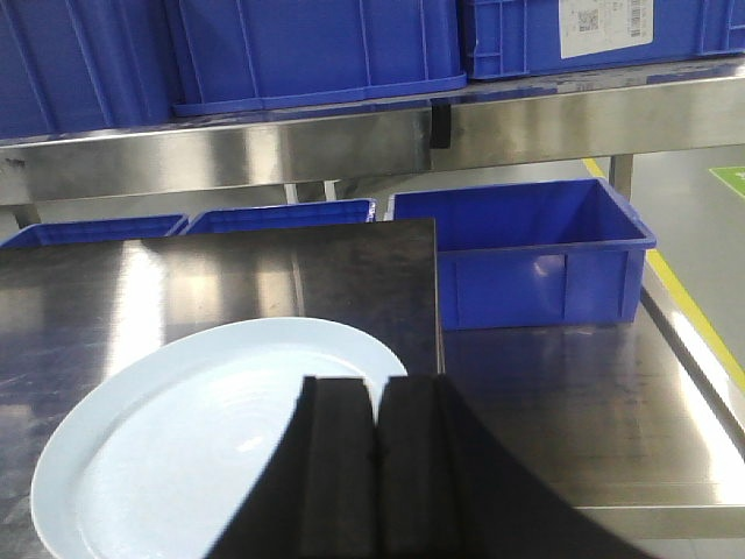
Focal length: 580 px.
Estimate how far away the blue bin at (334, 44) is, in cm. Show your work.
Physical size: about 30.0 cm
Edges: (178, 57), (457, 34)
Apparent size = sqrt((457 - 178)^2 + (57 - 34)^2) = 280 px
Distance from the camera = focal length * physical size / apparent size = 580 * 30.0 / 280 = 62.1 cm
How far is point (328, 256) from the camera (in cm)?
50.0
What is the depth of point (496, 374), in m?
1.01
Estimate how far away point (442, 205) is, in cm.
129.3
